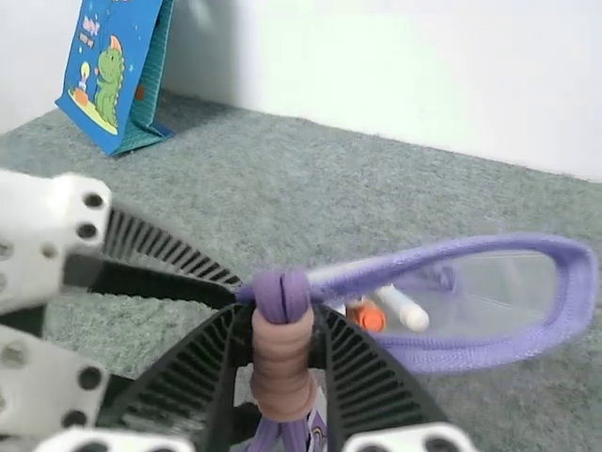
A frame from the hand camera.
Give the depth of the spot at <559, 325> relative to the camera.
It's about 0.136m away.
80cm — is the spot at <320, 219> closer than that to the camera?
Yes.
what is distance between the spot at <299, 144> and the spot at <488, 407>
Around 0.368m, point to point.
